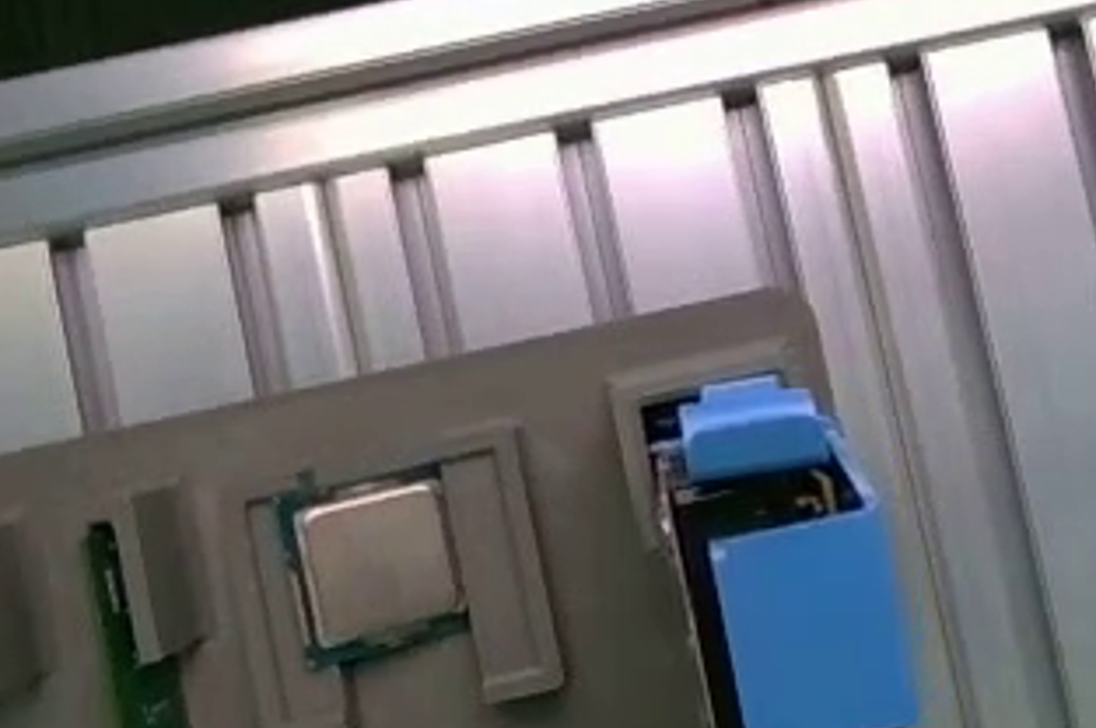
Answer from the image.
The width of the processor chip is 3.1 cm.
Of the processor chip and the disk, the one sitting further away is the processor chip.
